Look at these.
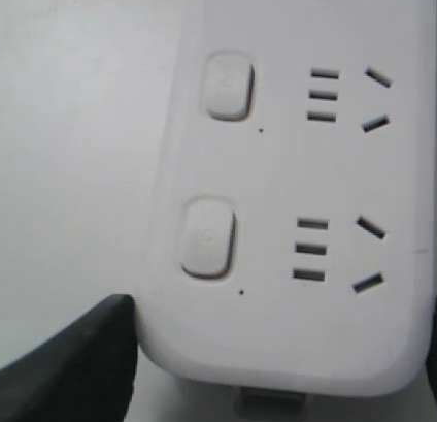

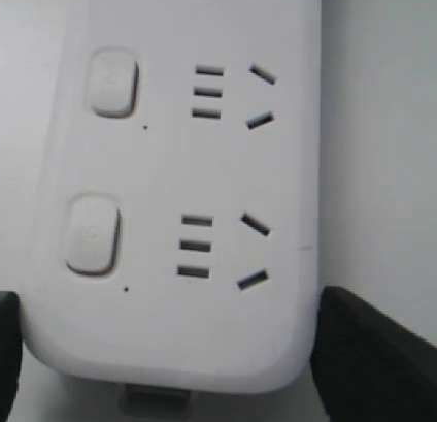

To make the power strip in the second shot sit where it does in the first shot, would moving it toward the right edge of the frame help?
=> yes
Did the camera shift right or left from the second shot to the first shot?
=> left
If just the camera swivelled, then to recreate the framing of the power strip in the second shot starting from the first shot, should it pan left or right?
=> right
